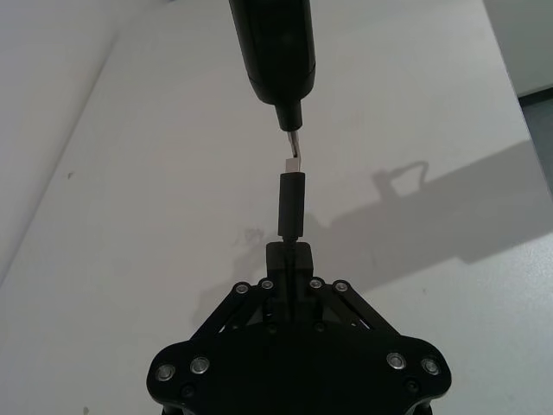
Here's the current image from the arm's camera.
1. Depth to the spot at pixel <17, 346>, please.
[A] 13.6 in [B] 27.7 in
A
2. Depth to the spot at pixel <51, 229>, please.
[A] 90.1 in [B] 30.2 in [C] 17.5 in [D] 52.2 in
C
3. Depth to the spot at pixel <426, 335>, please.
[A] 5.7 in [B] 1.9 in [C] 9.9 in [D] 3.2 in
C
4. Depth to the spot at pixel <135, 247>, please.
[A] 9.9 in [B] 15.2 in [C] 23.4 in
B
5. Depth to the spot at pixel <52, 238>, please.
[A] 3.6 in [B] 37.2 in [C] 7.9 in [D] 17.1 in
D
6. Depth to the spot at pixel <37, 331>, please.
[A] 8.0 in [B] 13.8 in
B
